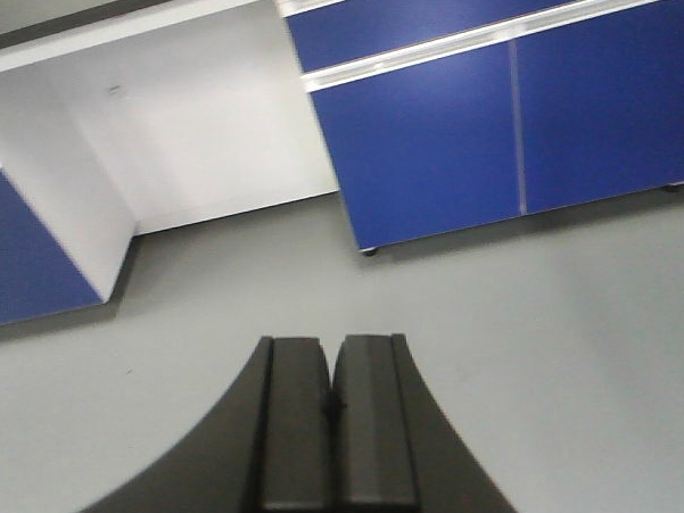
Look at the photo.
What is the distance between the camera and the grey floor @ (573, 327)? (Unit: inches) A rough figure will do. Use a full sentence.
The depth of the grey floor @ (573, 327) is 43 in.
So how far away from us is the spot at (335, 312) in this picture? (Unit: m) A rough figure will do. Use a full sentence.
Relative to the camera, the spot at (335, 312) sits at a depth of 1.27 m.
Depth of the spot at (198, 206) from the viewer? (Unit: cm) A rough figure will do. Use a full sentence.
Looking through the camera, the spot at (198, 206) is about 159 cm away.
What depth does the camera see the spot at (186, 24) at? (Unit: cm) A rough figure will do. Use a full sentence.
The spot at (186, 24) lies at roughly 125 cm from the camera.
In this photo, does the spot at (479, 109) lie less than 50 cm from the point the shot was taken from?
no
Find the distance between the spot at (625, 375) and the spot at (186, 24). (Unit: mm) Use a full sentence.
Taking depth into account, the spot at (625, 375) and the spot at (186, 24) are 1139 mm apart.
